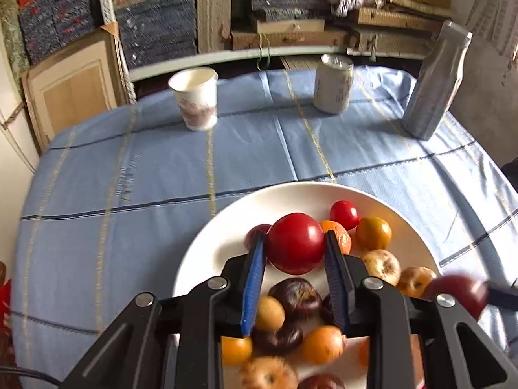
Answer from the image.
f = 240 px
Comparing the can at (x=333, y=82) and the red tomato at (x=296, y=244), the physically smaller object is the red tomato.
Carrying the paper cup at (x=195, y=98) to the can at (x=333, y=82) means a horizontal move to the right in the frame.
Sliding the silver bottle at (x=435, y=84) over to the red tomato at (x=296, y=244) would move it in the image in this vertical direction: down.
